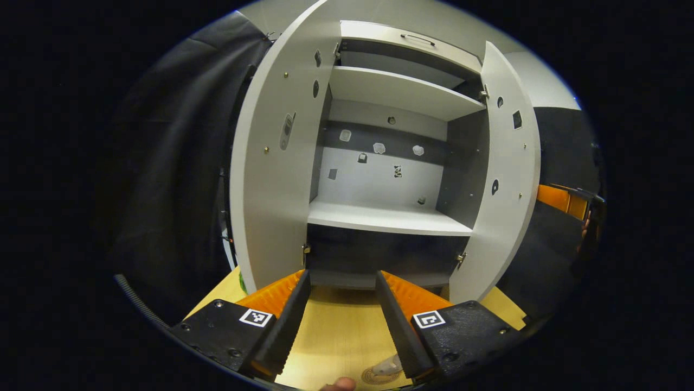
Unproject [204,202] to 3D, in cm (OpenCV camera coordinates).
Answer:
(-55.8, 1.5, 51.3)

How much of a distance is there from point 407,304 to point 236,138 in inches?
7.08

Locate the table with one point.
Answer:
(336, 332)

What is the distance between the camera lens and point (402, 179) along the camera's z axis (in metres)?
0.639

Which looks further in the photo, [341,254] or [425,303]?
[341,254]

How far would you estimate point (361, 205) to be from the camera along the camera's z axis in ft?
1.883

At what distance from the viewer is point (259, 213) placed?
0.496 feet

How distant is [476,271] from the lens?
294mm

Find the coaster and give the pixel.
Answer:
(377, 379)

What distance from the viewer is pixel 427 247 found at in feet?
1.978

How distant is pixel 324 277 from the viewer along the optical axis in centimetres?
39.5

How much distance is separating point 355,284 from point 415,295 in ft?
1.086

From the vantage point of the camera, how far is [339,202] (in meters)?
0.574

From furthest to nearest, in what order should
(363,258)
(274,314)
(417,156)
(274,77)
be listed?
1. (417,156)
2. (363,258)
3. (274,77)
4. (274,314)

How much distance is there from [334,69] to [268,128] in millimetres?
385

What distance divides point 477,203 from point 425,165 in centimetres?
29.7

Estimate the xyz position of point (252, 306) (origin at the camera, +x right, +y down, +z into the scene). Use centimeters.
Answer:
(-5.7, 7.4, 7.4)

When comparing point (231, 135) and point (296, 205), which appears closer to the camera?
point (296, 205)

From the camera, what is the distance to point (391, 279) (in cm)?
12.4
